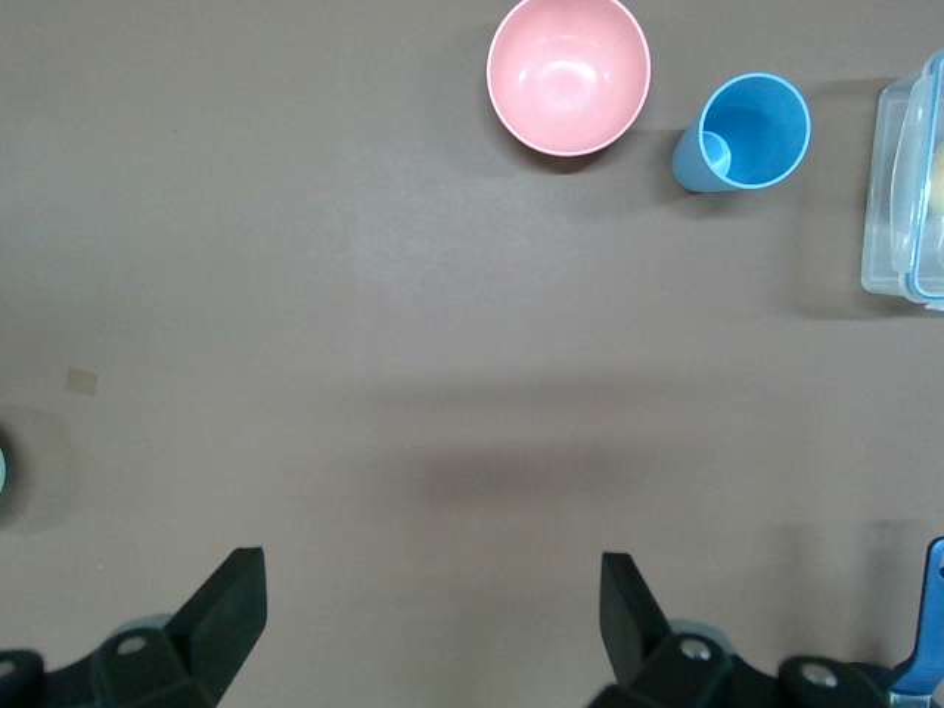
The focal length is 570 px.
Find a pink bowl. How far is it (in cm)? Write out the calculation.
Pixel: (568, 59)
Opposite edges: (487, 78), (649, 78)
Apparent size = 649 - 487 = 162 px
Actual size ≈ 13.6 cm
Depth = focal length × actual size / apparent size = 570 × 13.6 / 162 = 47.9 cm
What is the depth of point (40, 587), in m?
0.589
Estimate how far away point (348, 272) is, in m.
0.545
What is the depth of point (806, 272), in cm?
54.0
